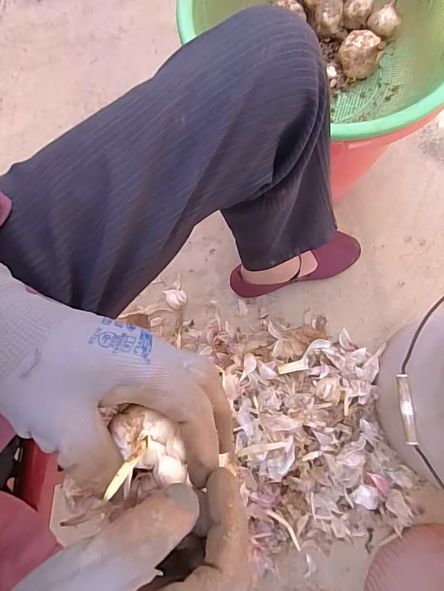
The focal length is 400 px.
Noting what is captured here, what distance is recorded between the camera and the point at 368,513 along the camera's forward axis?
2.089ft

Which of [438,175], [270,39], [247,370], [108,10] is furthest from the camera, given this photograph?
[108,10]

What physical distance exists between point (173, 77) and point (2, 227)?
170 millimetres

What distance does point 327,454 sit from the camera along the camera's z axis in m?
0.64

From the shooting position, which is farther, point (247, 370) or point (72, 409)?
point (247, 370)

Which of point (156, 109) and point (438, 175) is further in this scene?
point (438, 175)

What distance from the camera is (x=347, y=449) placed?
639 millimetres

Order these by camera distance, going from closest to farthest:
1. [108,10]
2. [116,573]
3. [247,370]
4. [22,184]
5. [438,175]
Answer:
1. [116,573]
2. [22,184]
3. [247,370]
4. [438,175]
5. [108,10]

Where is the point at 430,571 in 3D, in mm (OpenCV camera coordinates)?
(249, 322, 526)

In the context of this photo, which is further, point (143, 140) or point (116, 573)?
point (143, 140)

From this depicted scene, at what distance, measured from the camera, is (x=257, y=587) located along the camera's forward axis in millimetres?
642

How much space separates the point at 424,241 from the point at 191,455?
0.68 m

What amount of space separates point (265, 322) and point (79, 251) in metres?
0.47

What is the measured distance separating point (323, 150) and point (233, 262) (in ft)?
1.12

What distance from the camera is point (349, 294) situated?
0.73 m

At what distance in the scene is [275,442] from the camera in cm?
58.3

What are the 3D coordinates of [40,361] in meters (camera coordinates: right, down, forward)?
(-0.088, 0.030, 0.200)

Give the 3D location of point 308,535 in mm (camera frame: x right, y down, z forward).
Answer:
(130, 352, 654)

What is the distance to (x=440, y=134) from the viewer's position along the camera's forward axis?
2.566 feet

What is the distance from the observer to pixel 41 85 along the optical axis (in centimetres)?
82.0

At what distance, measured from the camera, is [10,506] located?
0.31m

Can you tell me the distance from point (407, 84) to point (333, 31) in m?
0.13

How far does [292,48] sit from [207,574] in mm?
306
